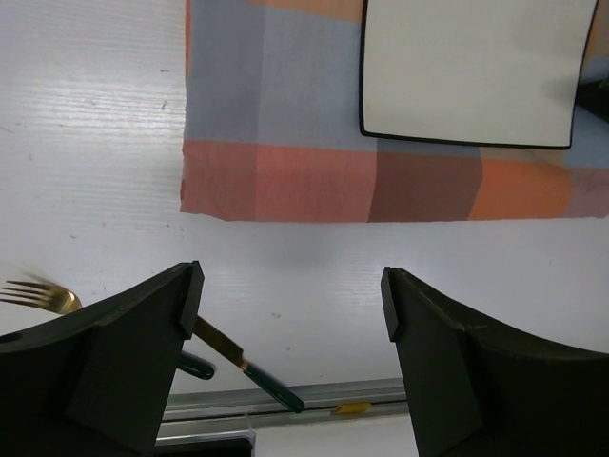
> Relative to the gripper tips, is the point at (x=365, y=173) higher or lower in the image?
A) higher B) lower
A
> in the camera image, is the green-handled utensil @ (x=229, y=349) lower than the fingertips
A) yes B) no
A
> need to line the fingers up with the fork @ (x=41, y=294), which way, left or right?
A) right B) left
B
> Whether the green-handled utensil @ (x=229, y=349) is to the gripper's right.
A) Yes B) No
B
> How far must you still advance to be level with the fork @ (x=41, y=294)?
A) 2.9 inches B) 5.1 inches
A
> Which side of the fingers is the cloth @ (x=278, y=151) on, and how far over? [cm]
Left 1.7 centimetres.
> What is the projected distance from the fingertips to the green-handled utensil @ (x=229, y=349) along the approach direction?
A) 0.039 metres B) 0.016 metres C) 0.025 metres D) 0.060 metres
D
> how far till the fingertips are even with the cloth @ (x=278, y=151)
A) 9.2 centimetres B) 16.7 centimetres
B
